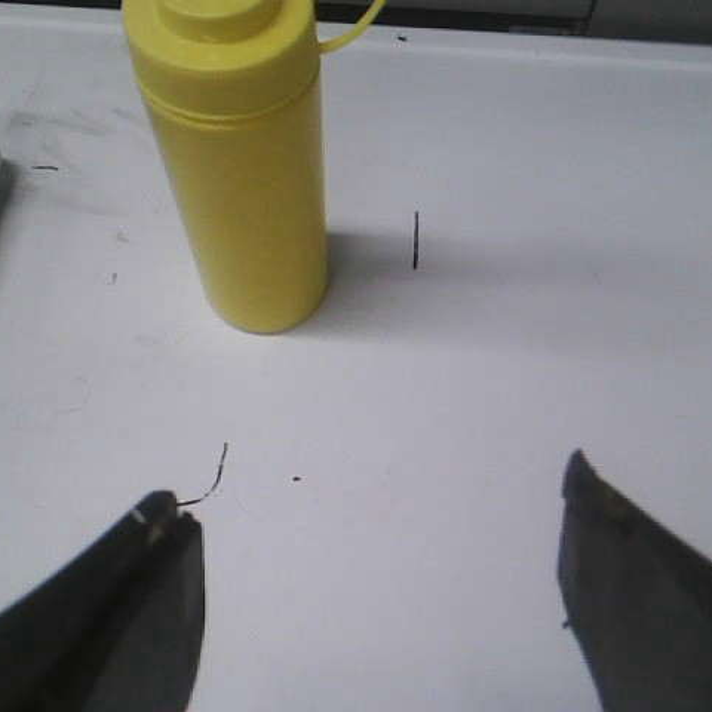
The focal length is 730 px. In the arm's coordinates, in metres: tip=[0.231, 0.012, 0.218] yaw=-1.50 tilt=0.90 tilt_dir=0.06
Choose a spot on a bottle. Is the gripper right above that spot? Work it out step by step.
Bottle: at (226, 67)
Where the gripper would land: (381, 685)
Offset right in the image ≈ -0.042 m
Offset up in the image ≈ 0.152 m
Image right, in the arm's axes = (cos(yaw), sin(yaw)) = (cos(-1.50), sin(-1.50)) = (0.071, -0.997)
Image up, in the arm's axes = (-sin(yaw), cos(yaw)) = (0.997, 0.071)
Move = offset right × image right + offset up × image up = -0.042 × (0.071, -0.997) + 0.152 × (0.997, 0.071) = (0.149, 0.053) m
Goal = tip + move = (0.231, 0.012) + (0.149, 0.053) = (0.380, 0.065) m
Distance to move = √(0.149² + 0.053²) = 0.158 m
Lined up (within 0.02 m)? 0.158 ≥ 0.02, so no
